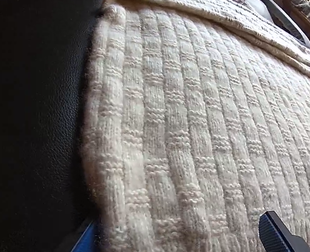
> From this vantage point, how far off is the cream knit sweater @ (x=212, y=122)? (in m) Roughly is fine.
0.16
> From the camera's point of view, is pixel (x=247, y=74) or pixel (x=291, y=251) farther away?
pixel (x=247, y=74)
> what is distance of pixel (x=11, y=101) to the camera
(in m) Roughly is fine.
0.13
